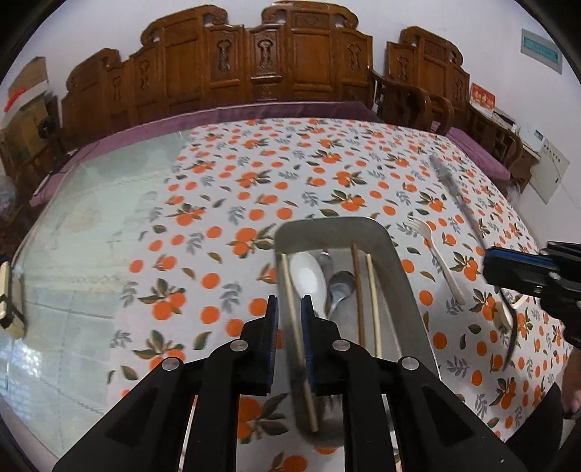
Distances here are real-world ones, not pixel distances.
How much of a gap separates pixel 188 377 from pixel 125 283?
0.814ft

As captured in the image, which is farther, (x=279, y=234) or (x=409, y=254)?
(x=409, y=254)

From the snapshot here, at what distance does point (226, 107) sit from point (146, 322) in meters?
1.126

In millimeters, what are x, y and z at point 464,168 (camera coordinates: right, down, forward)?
(495, -222, 460)

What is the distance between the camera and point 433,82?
916 mm

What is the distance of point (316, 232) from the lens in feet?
0.811

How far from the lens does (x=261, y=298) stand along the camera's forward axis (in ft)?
0.769

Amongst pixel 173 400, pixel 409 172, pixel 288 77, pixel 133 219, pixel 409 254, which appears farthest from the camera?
pixel 288 77

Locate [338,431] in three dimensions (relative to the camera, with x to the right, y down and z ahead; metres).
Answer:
(0.044, 0.168, 0.148)

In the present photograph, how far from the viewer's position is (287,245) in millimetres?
250

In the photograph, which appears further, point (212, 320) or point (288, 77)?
point (288, 77)

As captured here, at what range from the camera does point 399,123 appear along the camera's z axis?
773mm

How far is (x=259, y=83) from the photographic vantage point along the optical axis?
0.946m

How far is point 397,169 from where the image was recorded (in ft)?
1.330

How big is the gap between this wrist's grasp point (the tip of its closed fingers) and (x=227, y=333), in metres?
0.114

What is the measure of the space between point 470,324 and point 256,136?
0.545m

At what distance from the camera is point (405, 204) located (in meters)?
0.337

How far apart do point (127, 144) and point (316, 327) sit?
1186 millimetres

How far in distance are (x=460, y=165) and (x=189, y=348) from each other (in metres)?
0.729

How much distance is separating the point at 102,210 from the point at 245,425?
1.490ft

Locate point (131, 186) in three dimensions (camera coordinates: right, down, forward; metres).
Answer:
(-0.337, -0.130, 0.376)

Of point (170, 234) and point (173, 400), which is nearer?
point (173, 400)

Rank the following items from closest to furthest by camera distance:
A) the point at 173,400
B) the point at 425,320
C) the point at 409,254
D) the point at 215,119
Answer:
the point at 173,400 < the point at 425,320 < the point at 409,254 < the point at 215,119

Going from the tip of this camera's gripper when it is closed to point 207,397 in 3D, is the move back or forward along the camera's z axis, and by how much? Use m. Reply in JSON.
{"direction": "back", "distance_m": 0.079}

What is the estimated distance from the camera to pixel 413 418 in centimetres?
4.2

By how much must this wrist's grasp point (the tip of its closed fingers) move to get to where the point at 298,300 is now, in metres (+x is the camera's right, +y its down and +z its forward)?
(0.009, 0.021, 0.100)

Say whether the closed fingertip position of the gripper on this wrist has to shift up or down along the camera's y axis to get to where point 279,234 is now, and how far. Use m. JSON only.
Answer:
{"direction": "up", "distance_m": 0.048}
